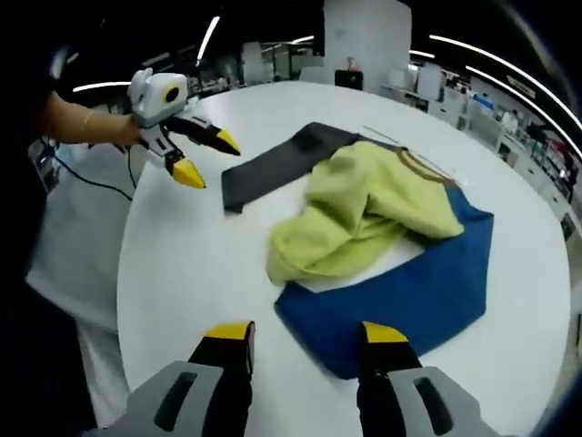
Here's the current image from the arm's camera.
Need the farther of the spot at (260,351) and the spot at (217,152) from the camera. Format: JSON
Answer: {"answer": "spot at (217,152)"}
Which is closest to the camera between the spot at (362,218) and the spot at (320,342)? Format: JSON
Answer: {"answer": "spot at (320,342)"}
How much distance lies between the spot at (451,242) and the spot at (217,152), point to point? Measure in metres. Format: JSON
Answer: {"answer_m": 0.430}
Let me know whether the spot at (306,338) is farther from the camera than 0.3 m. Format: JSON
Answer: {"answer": false}
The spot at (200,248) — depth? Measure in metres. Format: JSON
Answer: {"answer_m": 0.196}
